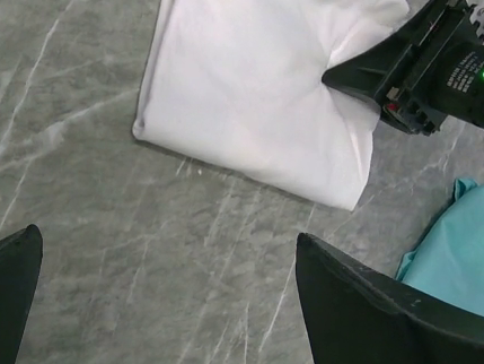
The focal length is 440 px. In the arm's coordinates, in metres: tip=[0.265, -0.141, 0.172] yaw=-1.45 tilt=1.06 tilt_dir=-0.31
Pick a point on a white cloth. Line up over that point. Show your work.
White cloth: at (270, 3)
Going straight down, the gripper lands at: (24, 221)
Gap right in the picture: about 0.198 m
Gap up in the picture: about 0.187 m
Picture right, in the arm's axes = (cos(yaw), sin(yaw)) = (cos(-1.45), sin(-1.45)) = (0.121, -0.993)
Picture up, in the arm's axes = (-sin(yaw), cos(yaw)) = (0.993, 0.121)
Move = gap right * picture right + gap up * picture up = 0.198 * (0.121, -0.993) + 0.187 * (0.993, 0.121) = (0.210, -0.174) m
Target = tip + move = (0.265, -0.141) + (0.210, -0.174) = (0.475, -0.315) m
Distance to move = sqrt(0.210^2 + (-0.174)^2) = 0.273 m
Lined up to begin with (within 0.02 m)? 0.273 >= 0.02, so no
